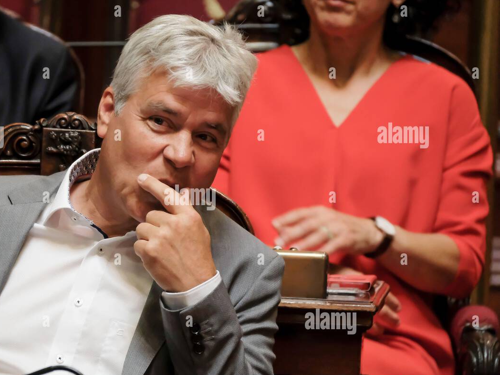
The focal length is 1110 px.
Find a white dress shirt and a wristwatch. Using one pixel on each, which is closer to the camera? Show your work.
White dress shirt: at (66, 309), depth ≈ 133.1 cm
Wristwatch: at (386, 234), depth ≈ 175.7 cm
Compare the depths: 133.1 < 175.7
Closer: white dress shirt
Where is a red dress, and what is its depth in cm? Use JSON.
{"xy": [372, 185], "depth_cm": 183.0}
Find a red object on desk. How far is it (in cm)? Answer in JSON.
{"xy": [351, 281], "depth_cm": 154.0}
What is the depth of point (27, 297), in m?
1.345
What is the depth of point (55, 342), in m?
1.317
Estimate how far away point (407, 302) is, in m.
1.810
